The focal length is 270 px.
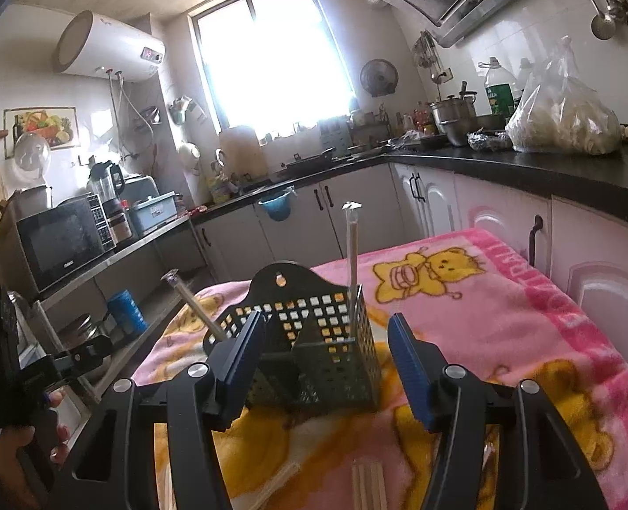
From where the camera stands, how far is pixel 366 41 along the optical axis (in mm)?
1602

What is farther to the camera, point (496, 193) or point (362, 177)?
point (362, 177)

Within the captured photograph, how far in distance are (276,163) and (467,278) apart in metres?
1.863

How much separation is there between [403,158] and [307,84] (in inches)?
51.95

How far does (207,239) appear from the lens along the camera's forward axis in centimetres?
166.0

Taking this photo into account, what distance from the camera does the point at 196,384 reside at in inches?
2.79

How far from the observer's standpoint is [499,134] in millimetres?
522

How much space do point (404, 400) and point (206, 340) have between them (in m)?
0.228

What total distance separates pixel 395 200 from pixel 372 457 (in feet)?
4.799

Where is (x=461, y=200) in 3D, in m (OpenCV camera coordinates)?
(0.405, -0.151, 0.656)

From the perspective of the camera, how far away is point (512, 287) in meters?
0.329

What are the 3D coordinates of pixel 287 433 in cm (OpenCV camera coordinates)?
(-3.2, 19.8, 25.2)

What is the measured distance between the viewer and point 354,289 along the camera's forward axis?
249 mm

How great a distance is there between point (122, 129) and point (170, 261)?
1.030 m

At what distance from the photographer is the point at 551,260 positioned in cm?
32.0

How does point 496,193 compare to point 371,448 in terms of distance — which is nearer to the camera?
point 371,448

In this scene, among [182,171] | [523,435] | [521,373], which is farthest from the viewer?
[182,171]

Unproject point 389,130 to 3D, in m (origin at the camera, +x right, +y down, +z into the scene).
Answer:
(0.542, -0.906, 1.758)

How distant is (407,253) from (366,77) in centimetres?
174.4

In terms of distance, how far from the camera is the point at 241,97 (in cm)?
192.6

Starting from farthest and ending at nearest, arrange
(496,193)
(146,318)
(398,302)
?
1. (146,318)
2. (496,193)
3. (398,302)

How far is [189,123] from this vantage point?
1880mm

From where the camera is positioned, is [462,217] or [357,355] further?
[462,217]
